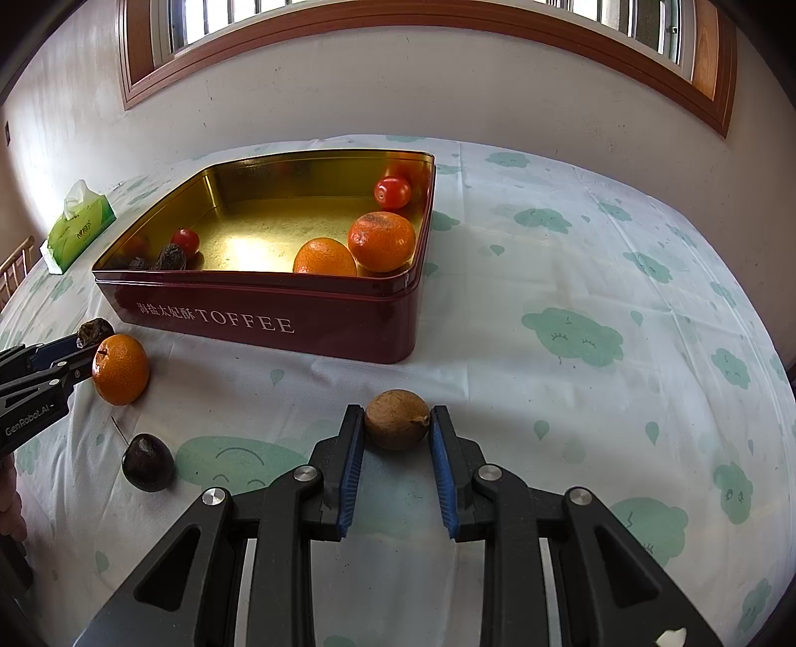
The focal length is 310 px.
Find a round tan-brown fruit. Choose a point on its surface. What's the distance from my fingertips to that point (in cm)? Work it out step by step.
Where the fingertips would meet: at (399, 422), depth ≈ 12.9 cm
Round tan-brown fruit: at (397, 419), depth ≈ 11.1 cm
Ahead = object depth - fingertip depth = 11.1 - 12.9 = -1.8 cm
Right of the fingertips ≈ -0.1 cm
Down from the fingertips ≈ -0.6 cm
Distance = sqrt(ahead^2 + right^2 + down^2) = sqrt((-1.8)^2 + (-0.1)^2 + (-0.6)^2) = 1.9 cm
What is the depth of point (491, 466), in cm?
7.9
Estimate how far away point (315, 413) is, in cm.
13.2
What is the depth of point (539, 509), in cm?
6.5
